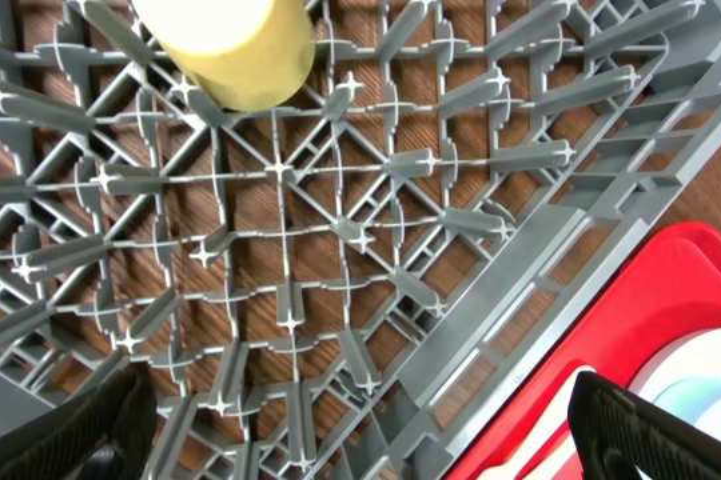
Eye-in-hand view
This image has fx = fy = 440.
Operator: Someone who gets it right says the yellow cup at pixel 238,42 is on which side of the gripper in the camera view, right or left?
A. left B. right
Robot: A
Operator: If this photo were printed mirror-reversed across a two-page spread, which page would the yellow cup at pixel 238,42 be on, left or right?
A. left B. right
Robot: B
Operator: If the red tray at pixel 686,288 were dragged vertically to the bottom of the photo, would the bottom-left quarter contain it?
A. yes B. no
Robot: B
